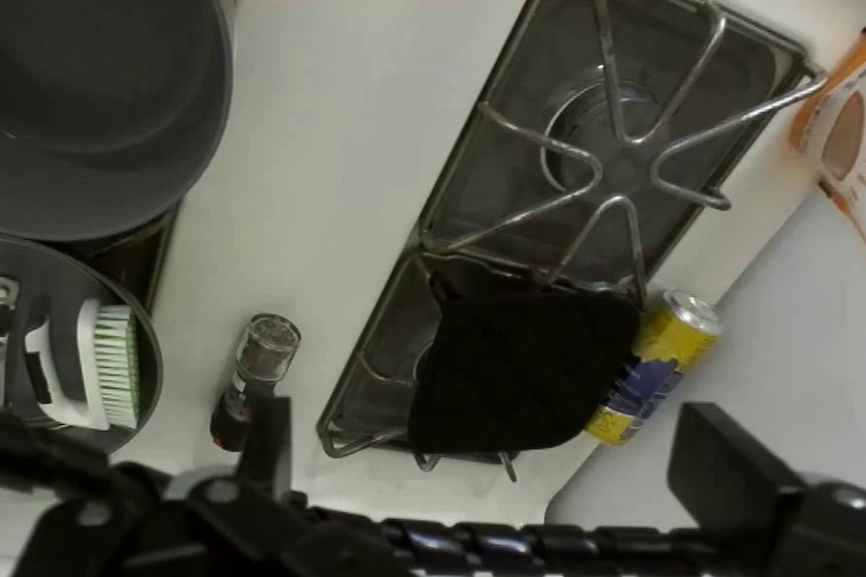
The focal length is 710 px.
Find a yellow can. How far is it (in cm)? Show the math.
Position in the image: (654, 367)
Edges: (620, 444), (695, 297)
Span in pixels = sqrt((695 - 620)^2 + (444 - 297)^2) = 165 px
Real span: about 14.6 cm
Depth = focal length * real span / span in pixels = 710 * 14.6 / 165 = 62.8 cm
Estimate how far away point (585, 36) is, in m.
0.46
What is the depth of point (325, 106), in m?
0.46
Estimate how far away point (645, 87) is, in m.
0.49
